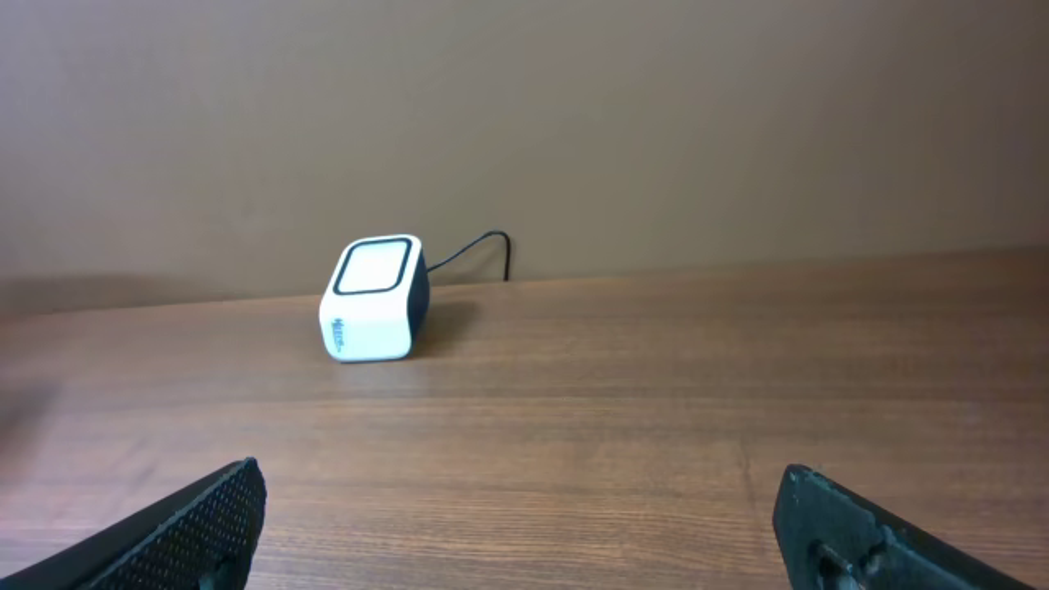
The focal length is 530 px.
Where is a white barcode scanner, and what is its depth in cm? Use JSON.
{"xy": [377, 295], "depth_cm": 50.4}
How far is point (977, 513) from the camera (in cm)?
28.2
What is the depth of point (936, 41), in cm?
48.2
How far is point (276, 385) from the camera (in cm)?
50.4
